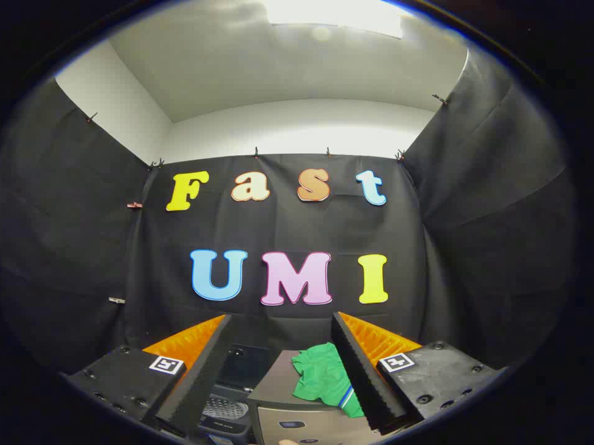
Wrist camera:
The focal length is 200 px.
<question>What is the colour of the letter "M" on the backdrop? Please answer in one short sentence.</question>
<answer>The letter "M" is pinkish purple.</answer>
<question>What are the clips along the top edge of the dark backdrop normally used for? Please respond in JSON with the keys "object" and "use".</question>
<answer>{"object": "clips", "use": "holding fabric or other items in place"}</answer>
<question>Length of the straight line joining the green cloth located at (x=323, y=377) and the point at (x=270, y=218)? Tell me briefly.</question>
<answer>About 3.1 ft.</answer>
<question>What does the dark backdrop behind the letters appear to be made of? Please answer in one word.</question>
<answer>Fabric</answer>
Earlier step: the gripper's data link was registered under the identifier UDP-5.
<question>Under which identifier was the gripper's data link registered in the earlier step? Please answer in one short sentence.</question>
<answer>The data link was registered under the identifier UDP-5.</answer>
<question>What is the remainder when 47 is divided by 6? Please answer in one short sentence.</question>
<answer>The remainder is 5.</answer>
